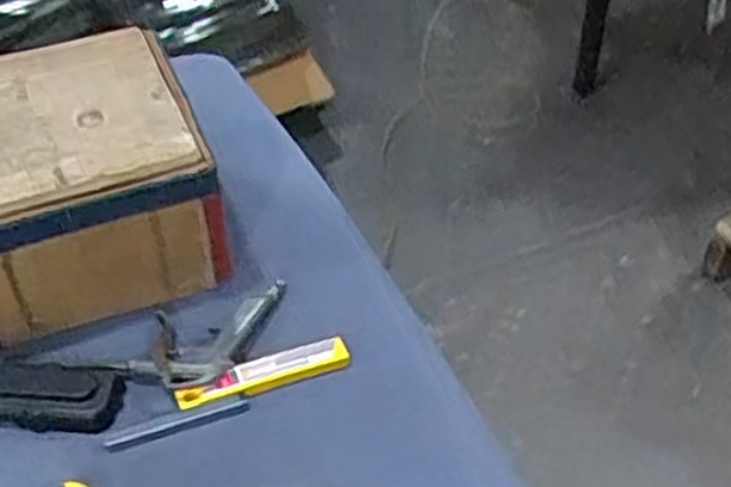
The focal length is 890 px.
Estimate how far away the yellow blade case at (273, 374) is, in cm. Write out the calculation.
Edge pixels: (175, 401), (348, 349)
Actual span ≈ 13.8 cm
Span in pixels = √((348 - 175)² + (401 - 349)²) = 181 px
Depth = focal length × actual span / span in pixels = 890 × 13.8 / 181 = 67.9 cm
